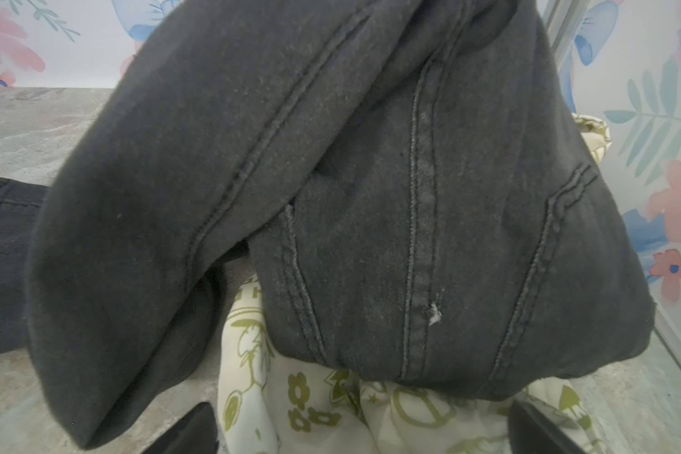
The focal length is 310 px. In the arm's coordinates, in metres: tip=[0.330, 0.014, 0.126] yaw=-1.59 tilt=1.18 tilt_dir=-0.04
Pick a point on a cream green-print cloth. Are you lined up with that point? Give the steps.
Cream green-print cloth: pixel (342, 446)
Spot straight below the gripper: (355, 448)
Gap right in the image ~ -0.006 m
Gap up in the image ~ 0.001 m
Image right, in the arm's axes = (cos(yaw), sin(yaw)) = (cos(-1.59), sin(-1.59)) = (-0.019, -1.000)
Image up, in the arm's axes = (-sin(yaw), cos(yaw)) = (1.000, -0.019)
Move = gap right * image right + gap up * image up = -0.006 * (-0.019, -1.000) + 0.001 * (1.000, -0.019) = (0.001, 0.006) m
New position = tip + move = (0.330, 0.014) + (0.001, 0.006) = (0.331, 0.020) m
Distance to move = sqrt(0.001**2 + 0.006**2) = 0.006 m
Lined up (within 0.02 m)? 0.006 < 0.02, so yes
